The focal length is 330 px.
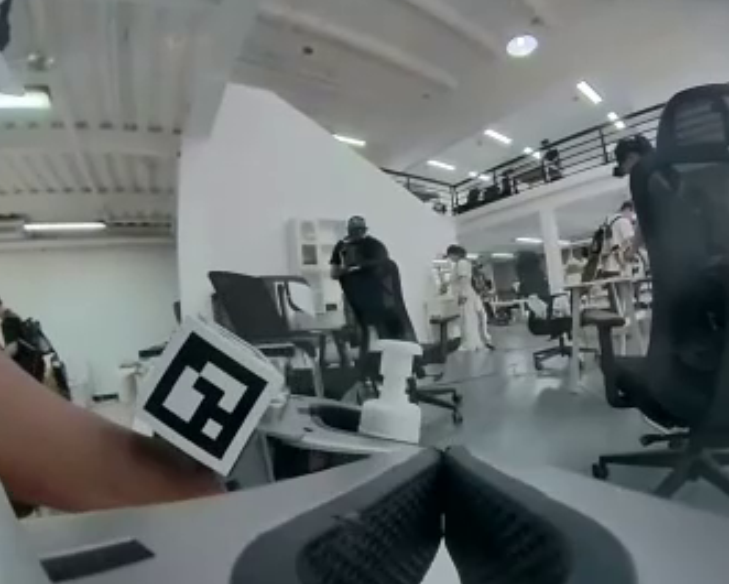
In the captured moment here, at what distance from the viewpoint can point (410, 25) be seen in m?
5.503

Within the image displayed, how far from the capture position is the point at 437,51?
20.016 feet

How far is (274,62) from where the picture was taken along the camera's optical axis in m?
6.091

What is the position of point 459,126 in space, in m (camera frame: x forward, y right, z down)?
(6.843, 2.000, -3.738)

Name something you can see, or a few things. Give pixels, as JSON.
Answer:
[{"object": "bottle", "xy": [390, 395]}]

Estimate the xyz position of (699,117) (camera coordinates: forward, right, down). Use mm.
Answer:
(474, 743, -415)

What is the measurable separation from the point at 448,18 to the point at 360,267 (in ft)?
19.833

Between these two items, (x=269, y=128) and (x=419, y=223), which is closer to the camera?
(x=269, y=128)

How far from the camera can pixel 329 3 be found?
16.311 ft

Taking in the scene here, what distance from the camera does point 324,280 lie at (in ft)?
13.795

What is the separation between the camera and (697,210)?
1.650ft

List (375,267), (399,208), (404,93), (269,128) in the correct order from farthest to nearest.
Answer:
1. (404,93)
2. (399,208)
3. (269,128)
4. (375,267)

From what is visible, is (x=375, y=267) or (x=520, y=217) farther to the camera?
(x=520, y=217)

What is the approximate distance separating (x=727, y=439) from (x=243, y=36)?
2815mm

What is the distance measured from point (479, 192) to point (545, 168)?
1.595 metres

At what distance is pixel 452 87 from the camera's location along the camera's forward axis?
22.510ft

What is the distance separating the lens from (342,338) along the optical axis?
7.515ft

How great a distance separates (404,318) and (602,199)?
17.157 ft
